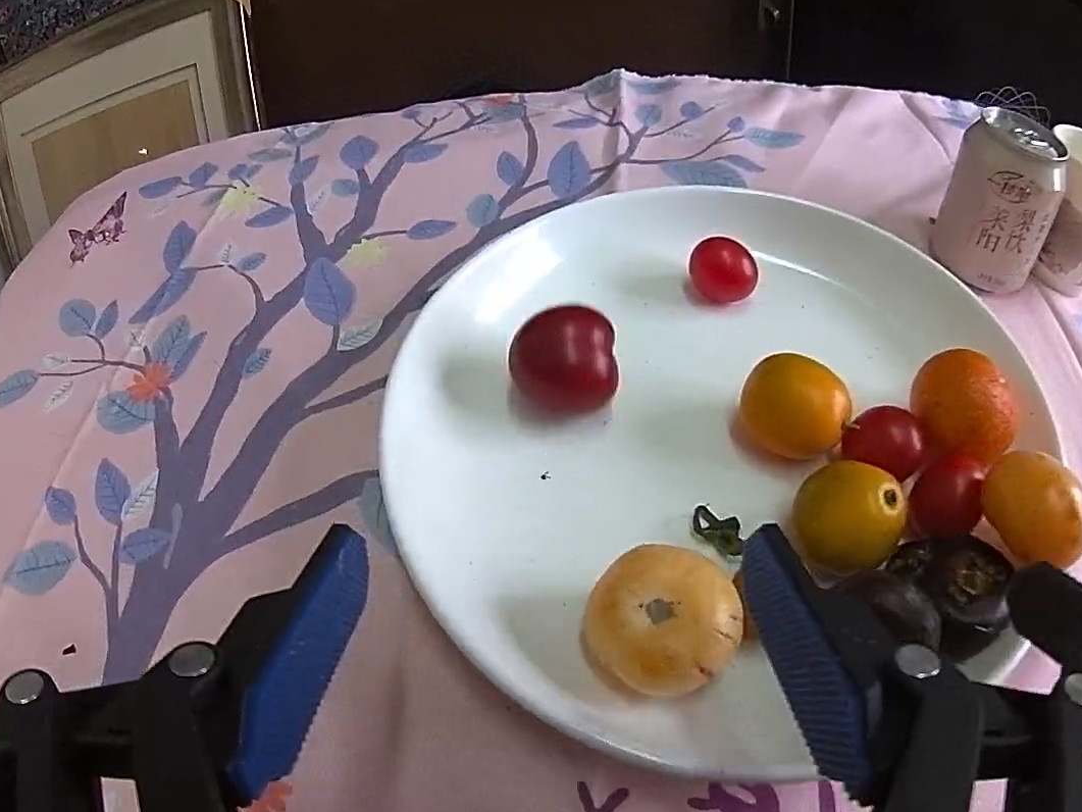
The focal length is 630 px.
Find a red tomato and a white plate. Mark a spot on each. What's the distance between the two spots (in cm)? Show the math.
Red tomato: at (560, 360), depth ≈ 21.3 cm
White plate: at (509, 512), depth ≈ 21.1 cm
Offset across the image ≈ 5.5 cm
Depth offset = 21.3 − 21.1 = 0.2 cm
Distance = √(offset across the image² + depth offset²) = √(5.5² + 0.2²) = 5.5 cm
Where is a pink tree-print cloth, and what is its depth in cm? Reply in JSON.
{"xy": [152, 428], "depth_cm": 24.9}
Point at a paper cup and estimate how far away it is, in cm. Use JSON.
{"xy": [1081, 217], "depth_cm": 24.4}
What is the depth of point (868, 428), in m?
0.196
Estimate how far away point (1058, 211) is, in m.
0.245
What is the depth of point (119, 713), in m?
0.064
